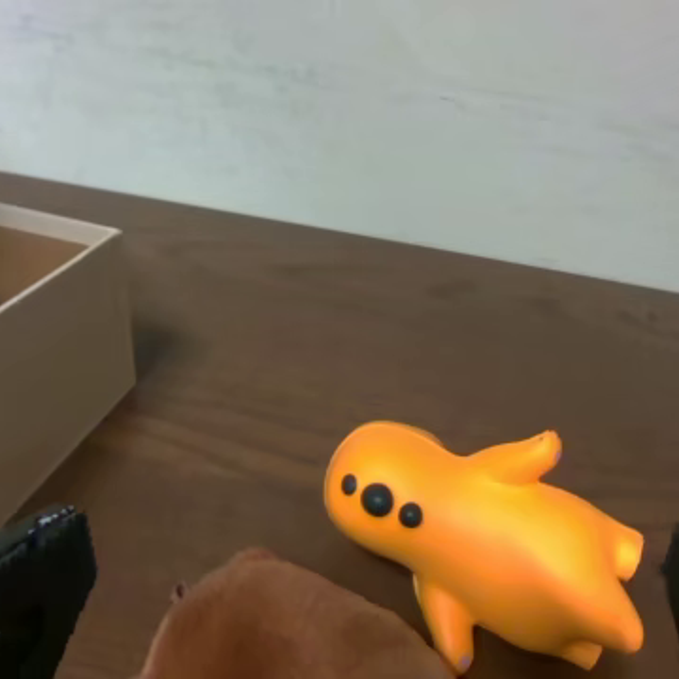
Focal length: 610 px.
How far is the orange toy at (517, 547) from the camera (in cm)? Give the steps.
Actual span ≈ 11.5 cm
Opposite edges: (366, 547), (640, 547)
Span in the image = 640 - 366 = 274 px
Depth = focal length * actual span / span in the image = 610 * 11.5 / 274 = 25.6 cm
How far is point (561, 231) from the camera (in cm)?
59.2
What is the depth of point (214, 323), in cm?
45.4
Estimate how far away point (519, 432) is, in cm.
39.2
